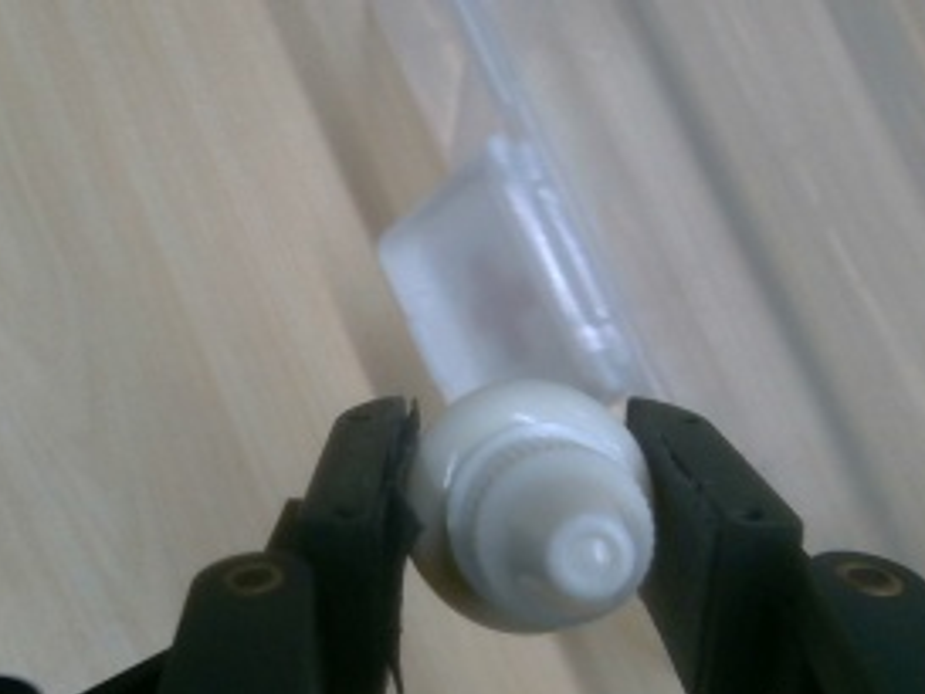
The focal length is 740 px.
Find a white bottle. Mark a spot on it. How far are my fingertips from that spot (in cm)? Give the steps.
Where the fingertips would meet: at (504, 448), depth: about 11.2 cm
White bottle: at (530, 485), depth: about 7.8 cm
Ahead = object depth - fingertip depth = 7.8 - 11.2 = -3.4 cm
Right of the fingertips: about 0.0 cm
Down from the fingertips: about 0.2 cm
Total distance = sqrt(ahead^2 + right^2 + down^2) = sqrt((-3.4)^2 + 0.0^2 + 0.2^2) = 3.4 cm
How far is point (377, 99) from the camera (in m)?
0.263
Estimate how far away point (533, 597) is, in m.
0.078
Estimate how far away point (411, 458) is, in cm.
9.5
